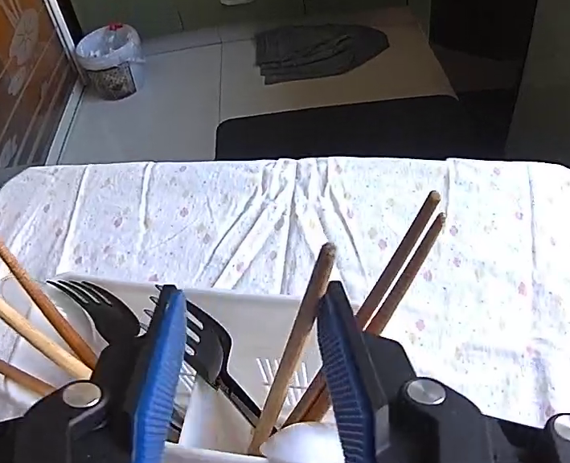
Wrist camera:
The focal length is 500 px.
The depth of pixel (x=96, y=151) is 157 cm.
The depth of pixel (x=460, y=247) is 37 cm.
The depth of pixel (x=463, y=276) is 36 cm.
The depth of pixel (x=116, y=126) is 164 cm.
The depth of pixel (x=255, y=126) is 156 cm.
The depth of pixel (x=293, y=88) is 166 cm.
